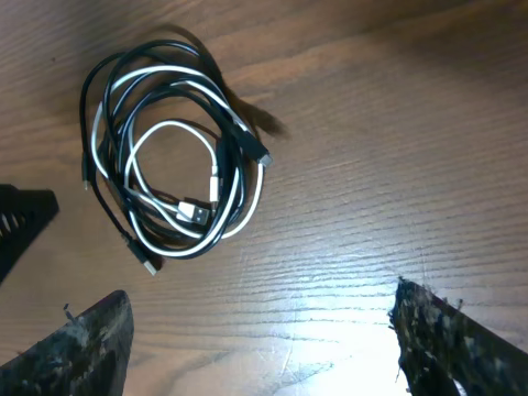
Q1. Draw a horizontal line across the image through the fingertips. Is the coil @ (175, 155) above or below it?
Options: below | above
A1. above

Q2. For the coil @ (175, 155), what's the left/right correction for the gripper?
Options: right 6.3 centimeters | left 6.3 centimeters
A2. left 6.3 centimeters

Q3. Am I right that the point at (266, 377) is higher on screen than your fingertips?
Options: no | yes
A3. no

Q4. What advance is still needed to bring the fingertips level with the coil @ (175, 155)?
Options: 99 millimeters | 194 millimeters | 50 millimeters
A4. 194 millimeters

